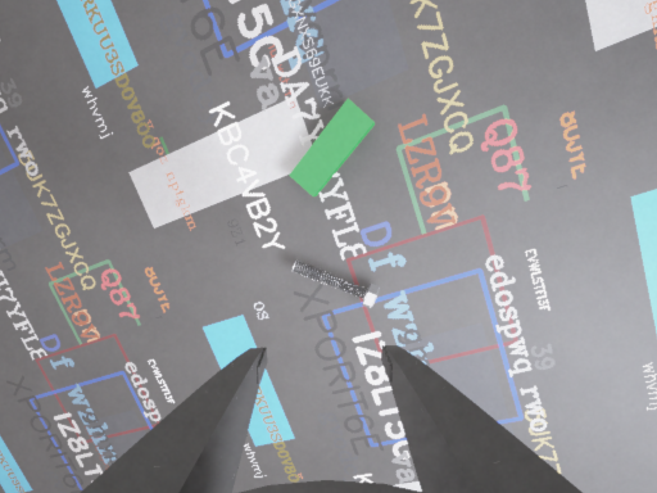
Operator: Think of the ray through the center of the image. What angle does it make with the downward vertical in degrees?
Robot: 14 degrees.
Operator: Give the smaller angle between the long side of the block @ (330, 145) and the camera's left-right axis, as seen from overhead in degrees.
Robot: 49 degrees.
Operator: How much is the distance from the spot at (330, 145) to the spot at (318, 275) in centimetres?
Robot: 7.0 cm.
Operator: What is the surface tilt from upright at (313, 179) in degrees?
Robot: 90 degrees.
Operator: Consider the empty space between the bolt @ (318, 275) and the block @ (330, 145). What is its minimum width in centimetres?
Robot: 3.7 cm.
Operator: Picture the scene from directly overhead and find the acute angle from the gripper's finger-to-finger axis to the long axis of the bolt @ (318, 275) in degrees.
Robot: 21 degrees.
